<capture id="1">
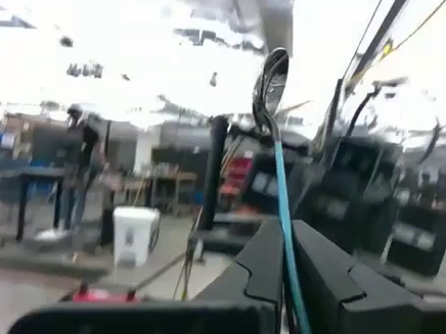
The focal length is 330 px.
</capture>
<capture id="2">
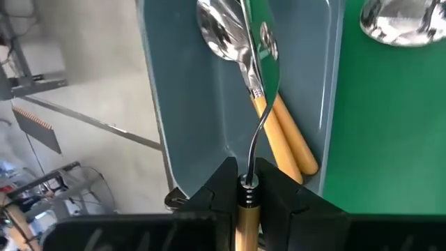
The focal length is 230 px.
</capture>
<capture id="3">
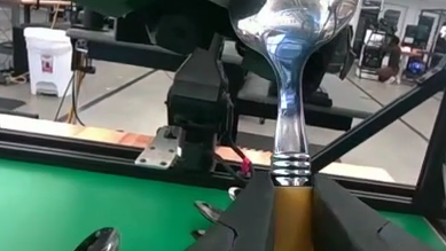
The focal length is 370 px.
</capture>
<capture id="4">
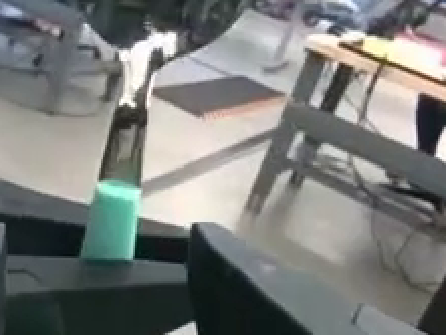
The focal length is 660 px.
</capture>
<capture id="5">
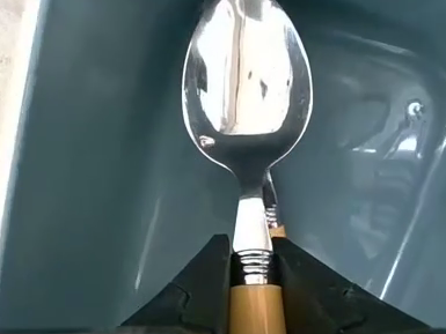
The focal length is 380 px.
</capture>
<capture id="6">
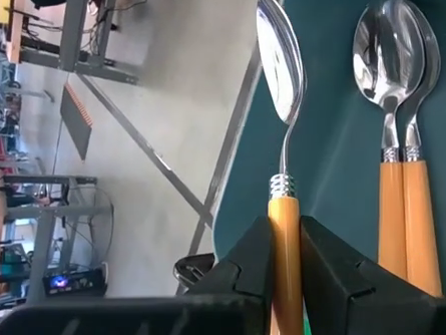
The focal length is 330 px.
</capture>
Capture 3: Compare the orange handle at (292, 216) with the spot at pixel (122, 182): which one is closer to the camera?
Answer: The orange handle at (292, 216)
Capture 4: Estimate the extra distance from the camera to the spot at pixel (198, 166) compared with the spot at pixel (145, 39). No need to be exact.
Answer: About 3.2 meters
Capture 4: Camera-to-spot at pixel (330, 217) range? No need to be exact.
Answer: About 3.4 meters
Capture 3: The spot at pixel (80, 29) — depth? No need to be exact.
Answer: About 1.0 meters
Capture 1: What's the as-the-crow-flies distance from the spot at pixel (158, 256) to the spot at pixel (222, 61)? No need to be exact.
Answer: About 2.6 meters
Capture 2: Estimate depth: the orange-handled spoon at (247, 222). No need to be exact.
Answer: About 0.1 meters
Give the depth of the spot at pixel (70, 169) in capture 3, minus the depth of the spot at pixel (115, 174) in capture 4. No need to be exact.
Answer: 0.4 meters
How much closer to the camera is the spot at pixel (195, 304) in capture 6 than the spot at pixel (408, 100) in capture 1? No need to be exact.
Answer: 3.8 meters
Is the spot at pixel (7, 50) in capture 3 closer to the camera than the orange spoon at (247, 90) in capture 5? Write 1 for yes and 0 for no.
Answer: 0
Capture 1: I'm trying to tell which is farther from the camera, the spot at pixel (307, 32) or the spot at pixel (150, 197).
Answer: The spot at pixel (150, 197)
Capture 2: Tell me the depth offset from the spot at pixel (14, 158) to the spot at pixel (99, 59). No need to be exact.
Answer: About -2.6 meters
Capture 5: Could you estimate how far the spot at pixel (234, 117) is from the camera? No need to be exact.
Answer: About 0.1 meters
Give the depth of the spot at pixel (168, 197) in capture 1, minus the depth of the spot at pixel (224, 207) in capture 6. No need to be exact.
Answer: 5.0 meters
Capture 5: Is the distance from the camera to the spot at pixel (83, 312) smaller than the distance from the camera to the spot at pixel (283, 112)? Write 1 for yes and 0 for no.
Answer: 0
